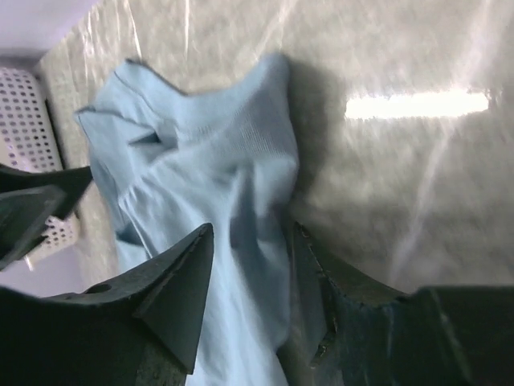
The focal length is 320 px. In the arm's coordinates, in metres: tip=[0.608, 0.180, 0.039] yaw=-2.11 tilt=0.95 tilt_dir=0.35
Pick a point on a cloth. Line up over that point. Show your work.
Cloth: pixel (181, 161)
Spot straight below the gripper: (256, 229)
Error right in the image: about -0.070 m
Error up in the image: about 0.020 m
Image right, in the arm's axes = (cos(yaw), sin(yaw)) = (cos(-2.11), sin(-2.11)) = (-0.513, -0.858)
Image up, in the arm's axes = (-sin(yaw), cos(yaw)) = (0.858, -0.513)
Move = error right * image right + error up * image up = -0.070 * (-0.513, -0.858) + 0.020 * (0.858, -0.513) = (0.053, 0.050) m
Target = tip + move = (0.608, 0.180) + (0.053, 0.050) = (0.661, 0.230) m
Distance to move = sqrt(0.053^2 + 0.050^2) = 0.073 m
Lined up before the move (within 0.02 m)? 0.073 >= 0.02, so no
